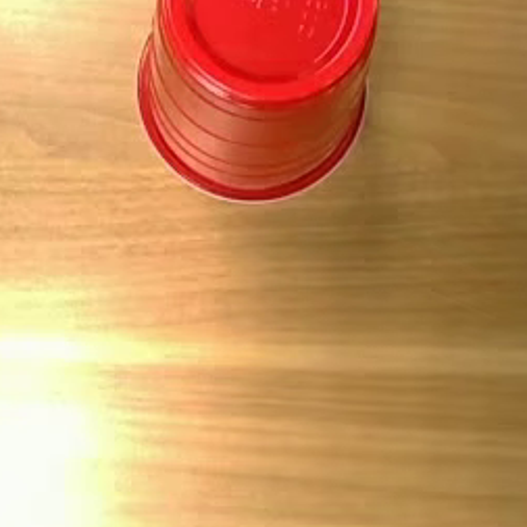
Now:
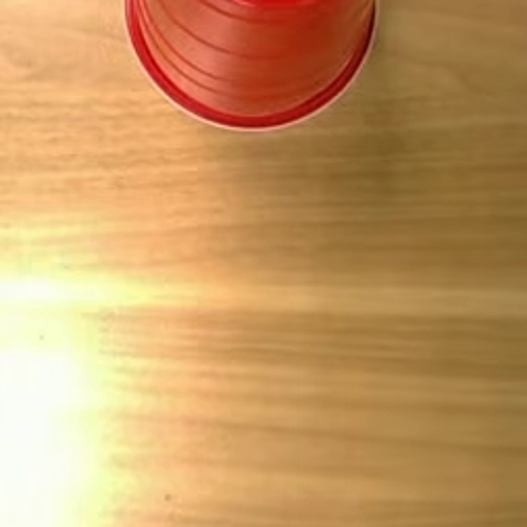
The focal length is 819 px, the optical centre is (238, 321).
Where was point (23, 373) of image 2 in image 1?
[41, 426]
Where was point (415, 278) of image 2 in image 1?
[404, 337]
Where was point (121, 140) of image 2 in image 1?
[133, 211]
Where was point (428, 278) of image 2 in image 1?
[416, 337]
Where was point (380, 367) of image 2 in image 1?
[372, 420]
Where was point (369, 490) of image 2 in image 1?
out of view
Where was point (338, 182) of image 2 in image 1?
[332, 249]
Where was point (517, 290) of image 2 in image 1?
[500, 348]
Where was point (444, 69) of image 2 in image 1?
[429, 146]
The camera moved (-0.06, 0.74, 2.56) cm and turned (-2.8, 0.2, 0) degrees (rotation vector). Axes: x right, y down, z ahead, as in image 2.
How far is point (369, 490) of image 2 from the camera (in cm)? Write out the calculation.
Match in image 1: out of view, so can't triangulate
Depth by eye ≈ 33.3 cm
